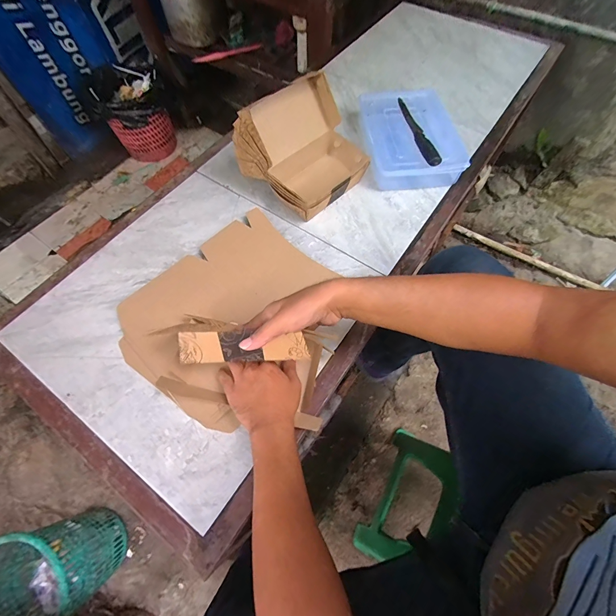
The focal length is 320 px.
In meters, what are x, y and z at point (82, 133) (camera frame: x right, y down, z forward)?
(-1.108, -0.857, 1.582)

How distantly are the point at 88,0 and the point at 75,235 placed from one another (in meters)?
0.990

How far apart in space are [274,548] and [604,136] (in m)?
1.838

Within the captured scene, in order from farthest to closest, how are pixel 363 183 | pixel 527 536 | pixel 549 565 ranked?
pixel 363 183 → pixel 527 536 → pixel 549 565

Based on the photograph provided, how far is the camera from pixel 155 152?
1.581 m

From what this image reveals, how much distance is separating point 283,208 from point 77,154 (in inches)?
61.03

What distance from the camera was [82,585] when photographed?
783mm

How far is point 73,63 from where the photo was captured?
1421 millimetres

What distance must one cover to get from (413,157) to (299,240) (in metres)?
0.307

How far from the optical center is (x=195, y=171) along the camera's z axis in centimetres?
73.6

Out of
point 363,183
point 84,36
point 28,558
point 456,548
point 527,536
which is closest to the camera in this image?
point 527,536

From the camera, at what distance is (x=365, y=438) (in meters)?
1.065

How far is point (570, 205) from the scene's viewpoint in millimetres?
1476

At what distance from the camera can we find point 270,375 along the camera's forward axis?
45.9 cm

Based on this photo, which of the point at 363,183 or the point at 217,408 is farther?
the point at 363,183

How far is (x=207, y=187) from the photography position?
2.328 feet

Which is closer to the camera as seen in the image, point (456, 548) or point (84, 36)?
point (456, 548)

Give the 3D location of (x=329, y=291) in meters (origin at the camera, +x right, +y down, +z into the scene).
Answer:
(0.027, -0.020, 0.391)

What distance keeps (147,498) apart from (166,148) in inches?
64.30

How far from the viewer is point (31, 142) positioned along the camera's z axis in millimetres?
1445

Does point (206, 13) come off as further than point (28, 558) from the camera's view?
Yes

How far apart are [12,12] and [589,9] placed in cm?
208.9

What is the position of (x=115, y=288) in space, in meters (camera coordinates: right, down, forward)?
(-0.361, -0.037, 0.603)
